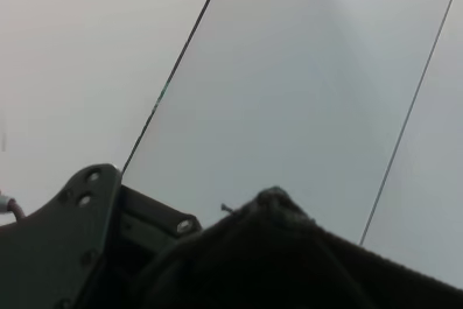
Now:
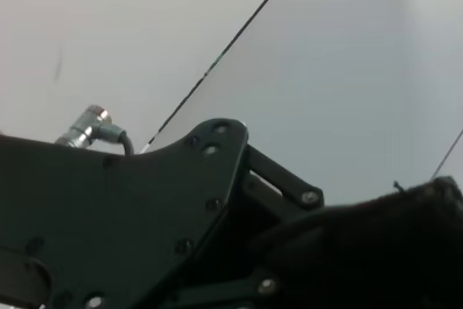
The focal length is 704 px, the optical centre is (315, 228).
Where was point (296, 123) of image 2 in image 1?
[251, 136]
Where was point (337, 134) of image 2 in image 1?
[292, 139]
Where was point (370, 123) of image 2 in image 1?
[321, 120]
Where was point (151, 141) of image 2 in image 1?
hidden
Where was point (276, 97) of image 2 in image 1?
[226, 115]
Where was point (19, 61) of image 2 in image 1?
out of view
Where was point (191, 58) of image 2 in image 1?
[136, 96]
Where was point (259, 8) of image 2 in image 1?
[192, 32]
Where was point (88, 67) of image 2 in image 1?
[32, 128]
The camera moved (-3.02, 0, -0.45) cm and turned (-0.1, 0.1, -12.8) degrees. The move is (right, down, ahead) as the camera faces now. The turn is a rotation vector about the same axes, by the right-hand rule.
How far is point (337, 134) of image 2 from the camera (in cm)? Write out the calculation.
In image 1: (292, 139)
Lens distortion: small
With the camera's turn undone = (292, 139) rotated by (0.1, -0.1, 12.8) degrees = (311, 135)
Disparity in x = 311 - 337 = -26 px
Pixels from centre = 311 - 315 = -4 px
Depth = (focal length * move right - pixels from centre * move ahead) / disparity = (704 * (-3.02) - (-4) * (-0.45)) / (-26) = (-2126.08 - 1.8) / (-26) = -2127.88 / (-26) = 81.8 cm
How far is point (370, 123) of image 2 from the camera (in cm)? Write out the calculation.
In image 1: (321, 120)
Lens distortion: small
With the camera's turn undone = (321, 120) rotated by (0.1, -0.1, 12.8) degrees = (344, 123)
Disparity in x = 344 - 370 = -26 px
Pixels from centre = 344 - 315 = 29 px
Depth = (focal length * move right - pixels from centre * move ahead) / disparity = (704 * (-3.02) - 29 * (-0.45)) / (-26) = (-2126.08 - (-13.05)) / (-26) = -2113.03 / (-26) = 81.3 cm
